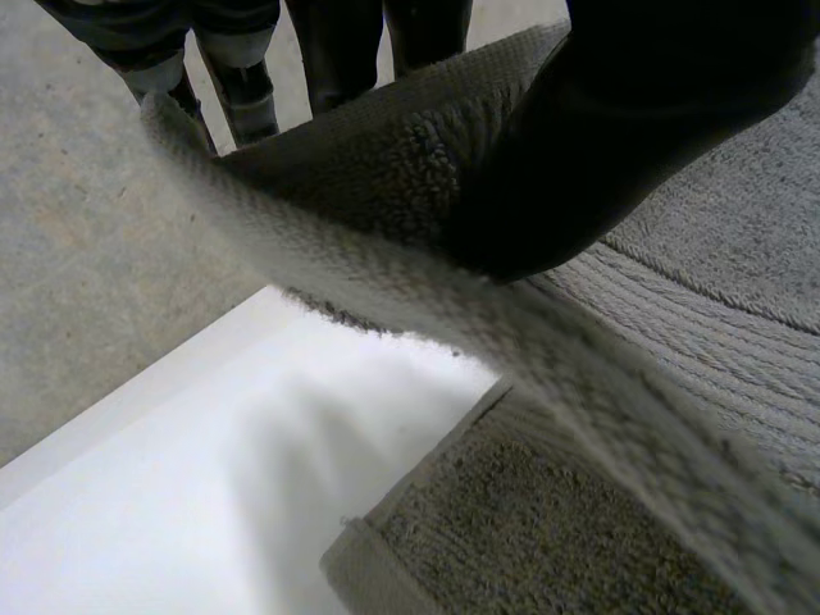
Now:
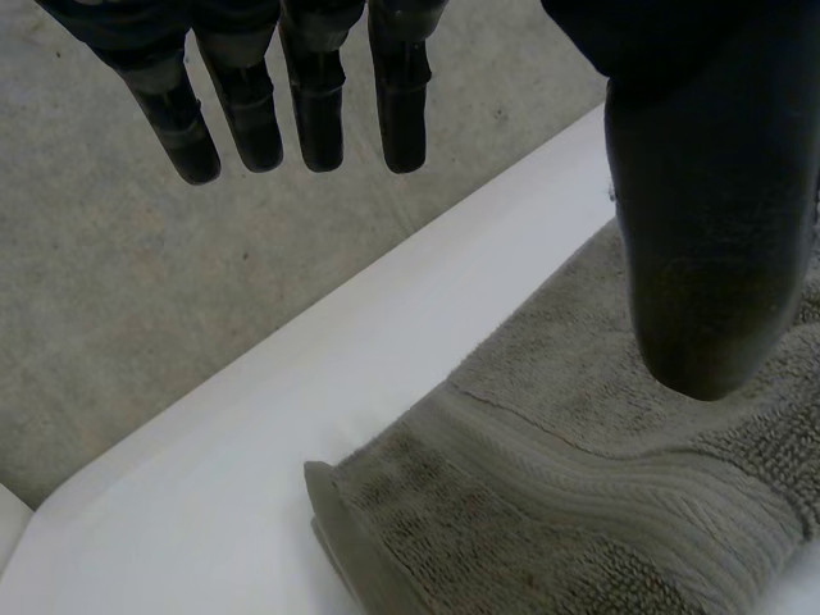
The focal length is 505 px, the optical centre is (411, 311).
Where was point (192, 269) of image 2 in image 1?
[124, 230]
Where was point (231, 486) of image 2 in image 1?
[177, 504]
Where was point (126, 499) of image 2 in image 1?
[23, 528]
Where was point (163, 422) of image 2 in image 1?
[84, 423]
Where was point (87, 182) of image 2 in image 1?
out of view
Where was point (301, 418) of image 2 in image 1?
[276, 407]
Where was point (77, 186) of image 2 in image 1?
out of view
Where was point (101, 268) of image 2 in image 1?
out of view
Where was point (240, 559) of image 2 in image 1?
out of view
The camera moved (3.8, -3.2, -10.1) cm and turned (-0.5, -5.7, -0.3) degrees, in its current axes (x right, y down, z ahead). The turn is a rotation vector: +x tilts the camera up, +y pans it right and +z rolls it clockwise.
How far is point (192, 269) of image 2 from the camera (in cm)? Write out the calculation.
Match in image 1: (124, 230)
Lens distortion: small
With the camera's turn undone = (124, 230) rotated by (0.5, 5.7, 0.3) degrees = (187, 228)
Disparity in y = 228 - 269 = -41 px
Pixels from centre = 228 - 311 = -83 px
Depth = (focal length * move down - pixels from centre * move ahead) / disparity = (505 * (-3.2) - (-83) * (-10.1)) / (-41) = (-1616 - 838.3) / (-41) = -2454.3 / (-41) = 59.9 cm
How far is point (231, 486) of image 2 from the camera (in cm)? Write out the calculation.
Match in image 1: (177, 504)
Lens distortion: small
With the camera's turn undone = (177, 504) rotated by (0.5, 5.7, 0.3) degrees = (235, 490)
Disparity in x = 235 - 231 = 4 px, too small to triangulate
Depth ~ 37.4 cm
